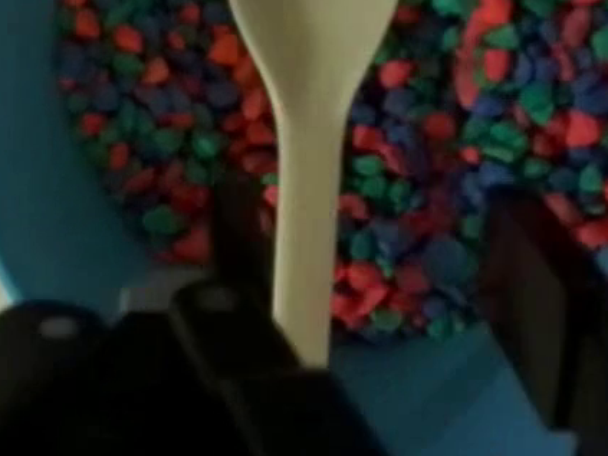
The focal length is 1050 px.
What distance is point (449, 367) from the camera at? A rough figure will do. 24 centimetres, roughly.
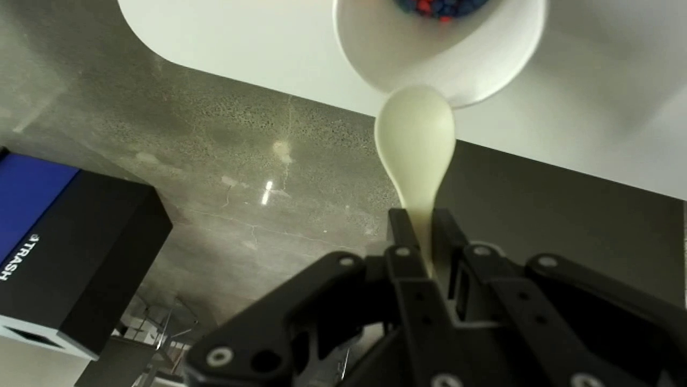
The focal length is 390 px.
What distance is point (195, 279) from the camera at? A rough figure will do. 330 centimetres, roughly.
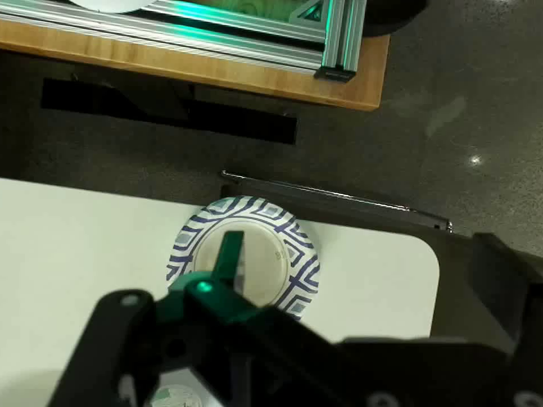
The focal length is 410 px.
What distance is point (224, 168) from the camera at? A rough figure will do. 114 centimetres, roughly.
